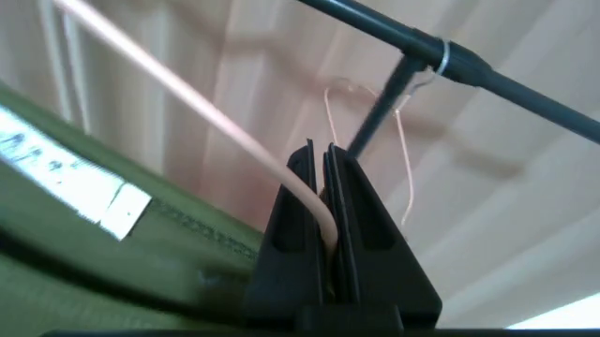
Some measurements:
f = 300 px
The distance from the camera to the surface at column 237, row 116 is sixty-two centimetres.
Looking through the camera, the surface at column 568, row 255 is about seventy-five centimetres away.
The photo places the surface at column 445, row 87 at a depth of fifty-two centimetres.
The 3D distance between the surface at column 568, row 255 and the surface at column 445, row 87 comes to fifty-nine centimetres.
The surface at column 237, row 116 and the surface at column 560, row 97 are fifty-seven centimetres apart.
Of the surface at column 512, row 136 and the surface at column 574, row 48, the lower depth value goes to the surface at column 574, row 48.
